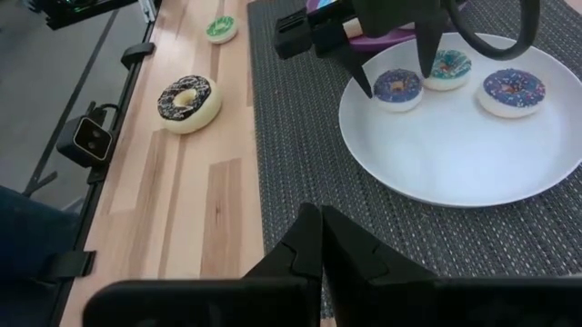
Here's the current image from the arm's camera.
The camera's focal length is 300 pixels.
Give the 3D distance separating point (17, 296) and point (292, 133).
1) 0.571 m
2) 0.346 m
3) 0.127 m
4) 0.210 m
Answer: 2
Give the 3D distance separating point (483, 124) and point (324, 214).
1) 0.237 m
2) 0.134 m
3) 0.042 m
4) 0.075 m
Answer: 1
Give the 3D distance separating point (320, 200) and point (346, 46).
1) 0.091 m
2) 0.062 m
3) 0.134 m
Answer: 3
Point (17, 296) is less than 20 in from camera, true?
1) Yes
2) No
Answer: 1
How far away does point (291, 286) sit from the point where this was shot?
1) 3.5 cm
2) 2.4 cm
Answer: 1
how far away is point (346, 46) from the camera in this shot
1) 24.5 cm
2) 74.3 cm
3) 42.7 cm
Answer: 1
